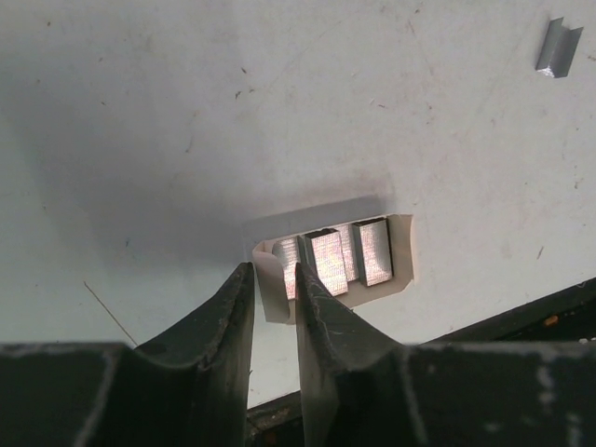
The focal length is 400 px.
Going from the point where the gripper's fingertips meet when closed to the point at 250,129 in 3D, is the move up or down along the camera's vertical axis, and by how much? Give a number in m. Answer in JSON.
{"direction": "up", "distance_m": 0.053}

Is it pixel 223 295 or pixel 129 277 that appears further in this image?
pixel 129 277

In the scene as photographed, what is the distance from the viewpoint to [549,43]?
0.183 metres

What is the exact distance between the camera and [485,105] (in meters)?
0.180

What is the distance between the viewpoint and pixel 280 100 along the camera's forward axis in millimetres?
149

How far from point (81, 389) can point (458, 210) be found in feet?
0.592

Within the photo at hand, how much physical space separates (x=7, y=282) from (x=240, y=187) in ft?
0.282

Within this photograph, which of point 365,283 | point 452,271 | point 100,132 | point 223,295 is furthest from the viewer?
point 452,271

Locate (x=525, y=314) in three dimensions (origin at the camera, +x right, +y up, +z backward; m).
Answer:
(0.127, -0.051, -0.229)

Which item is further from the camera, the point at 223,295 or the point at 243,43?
the point at 243,43

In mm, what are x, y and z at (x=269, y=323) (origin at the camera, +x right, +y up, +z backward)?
(-12, -41, -165)

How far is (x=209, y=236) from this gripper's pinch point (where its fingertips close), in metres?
0.028

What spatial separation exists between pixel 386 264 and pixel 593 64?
140 millimetres

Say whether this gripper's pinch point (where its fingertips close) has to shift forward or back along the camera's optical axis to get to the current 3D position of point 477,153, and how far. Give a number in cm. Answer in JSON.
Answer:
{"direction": "forward", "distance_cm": 3.4}

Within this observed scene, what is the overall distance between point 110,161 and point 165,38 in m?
0.045

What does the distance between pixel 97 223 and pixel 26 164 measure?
0.094ft

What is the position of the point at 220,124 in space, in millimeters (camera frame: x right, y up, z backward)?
(-28, 36, -143)

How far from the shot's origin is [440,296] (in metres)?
0.192

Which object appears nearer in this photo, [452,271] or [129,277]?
[129,277]

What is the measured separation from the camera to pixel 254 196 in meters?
0.153

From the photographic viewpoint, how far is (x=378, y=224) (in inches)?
6.68

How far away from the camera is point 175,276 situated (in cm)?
14.8

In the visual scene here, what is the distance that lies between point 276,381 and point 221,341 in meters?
0.104

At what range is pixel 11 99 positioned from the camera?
0.120 meters

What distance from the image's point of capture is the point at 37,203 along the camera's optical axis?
12.8cm

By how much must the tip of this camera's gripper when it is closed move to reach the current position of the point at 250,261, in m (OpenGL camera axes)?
(-0.010, 0.003, -0.008)

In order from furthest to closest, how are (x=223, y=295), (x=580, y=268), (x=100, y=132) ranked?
(x=580, y=268), (x=100, y=132), (x=223, y=295)
